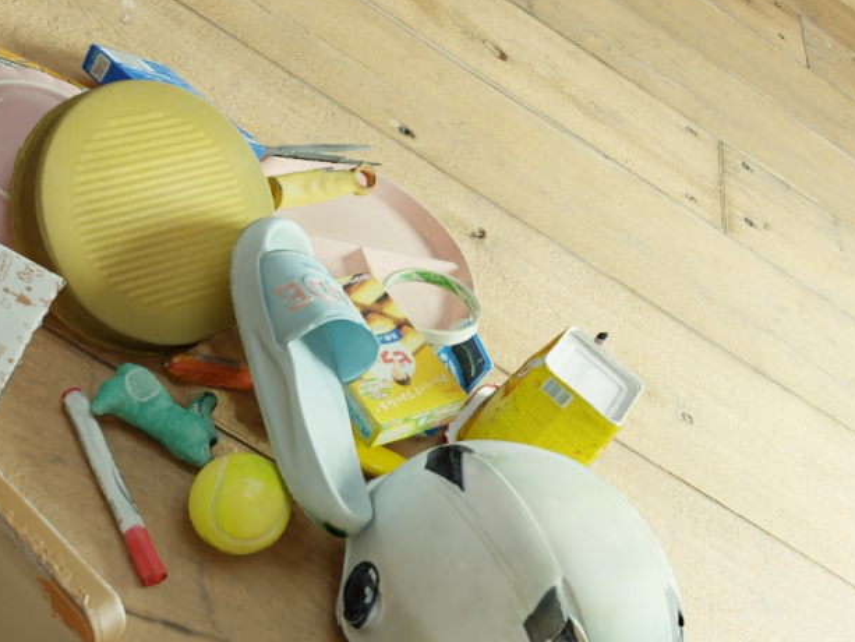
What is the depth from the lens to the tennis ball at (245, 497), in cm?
81.7
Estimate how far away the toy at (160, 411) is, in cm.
86.5
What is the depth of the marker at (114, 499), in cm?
80.8
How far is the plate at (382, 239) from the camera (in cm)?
110.6
